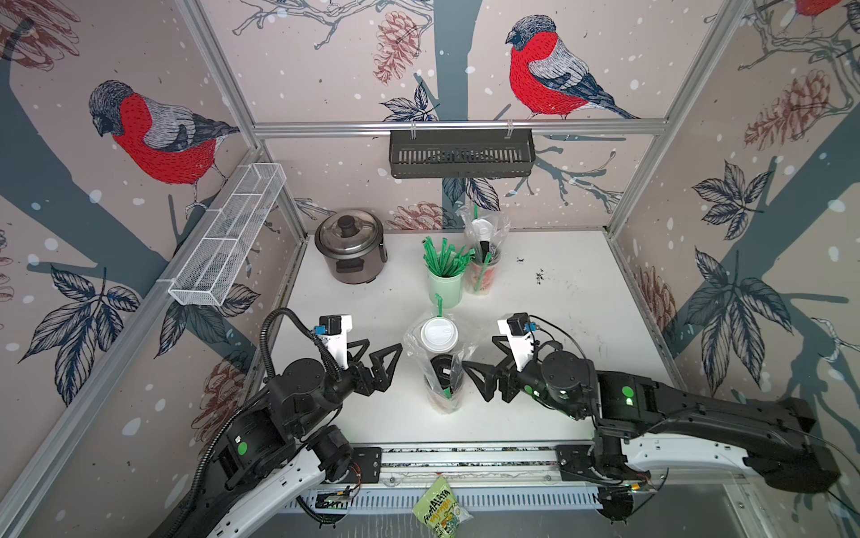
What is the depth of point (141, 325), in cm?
58.2
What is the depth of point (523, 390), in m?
0.553
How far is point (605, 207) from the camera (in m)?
1.210
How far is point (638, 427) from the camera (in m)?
0.455
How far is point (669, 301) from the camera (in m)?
0.951
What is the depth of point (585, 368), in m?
0.451
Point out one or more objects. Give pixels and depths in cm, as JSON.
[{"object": "clear plastic carrier bag", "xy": [486, 229], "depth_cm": 99.2}, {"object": "white lid cup", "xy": [484, 227], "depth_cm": 99.6}, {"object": "silver rice cooker", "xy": [352, 246], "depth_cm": 94.4}, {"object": "white wire mesh shelf", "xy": [255, 185], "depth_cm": 93.1}, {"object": "green straws bundle", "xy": [447, 262], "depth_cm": 98.0}, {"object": "green straw holder cup", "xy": [449, 289], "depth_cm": 92.4}]
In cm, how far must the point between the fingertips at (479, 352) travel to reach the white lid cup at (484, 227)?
45.5
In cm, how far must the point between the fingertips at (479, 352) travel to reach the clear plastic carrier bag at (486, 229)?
44.9
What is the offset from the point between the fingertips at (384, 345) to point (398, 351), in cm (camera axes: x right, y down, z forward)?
3.4, 0.0, -4.0
